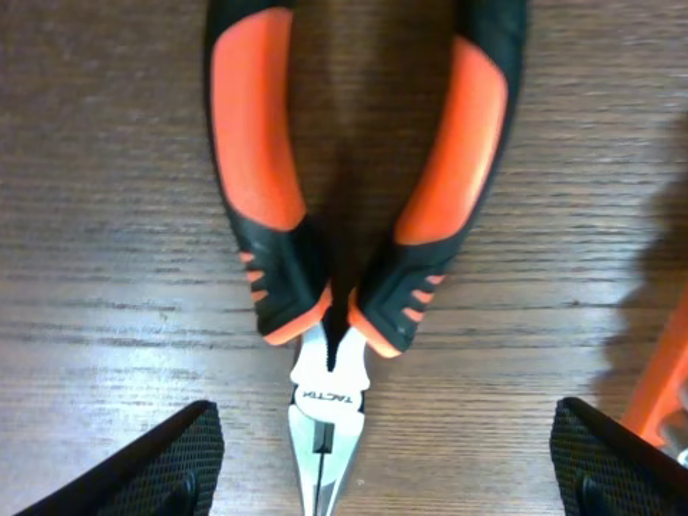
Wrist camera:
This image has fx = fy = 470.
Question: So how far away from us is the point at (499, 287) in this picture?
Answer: 11.0 centimeters

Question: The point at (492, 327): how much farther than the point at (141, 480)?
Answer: 4.3 centimeters

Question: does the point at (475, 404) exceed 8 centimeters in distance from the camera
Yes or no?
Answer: yes

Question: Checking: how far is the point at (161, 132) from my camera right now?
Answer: 10.3 centimeters

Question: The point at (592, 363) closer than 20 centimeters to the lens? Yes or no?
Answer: yes

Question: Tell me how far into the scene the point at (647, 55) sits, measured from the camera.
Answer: 8.5 centimeters

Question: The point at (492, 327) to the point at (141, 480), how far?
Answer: 8.2 centimeters

